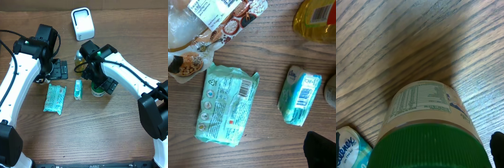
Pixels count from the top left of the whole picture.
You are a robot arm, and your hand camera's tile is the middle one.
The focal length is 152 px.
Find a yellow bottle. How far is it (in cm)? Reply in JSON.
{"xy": [333, 18], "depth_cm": 13.5}
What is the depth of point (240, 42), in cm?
22.0
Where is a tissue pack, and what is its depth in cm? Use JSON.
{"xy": [299, 95], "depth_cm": 19.5}
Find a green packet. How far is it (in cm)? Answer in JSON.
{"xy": [227, 105], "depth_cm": 22.6}
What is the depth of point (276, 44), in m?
0.22
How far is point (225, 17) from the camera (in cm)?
17.7
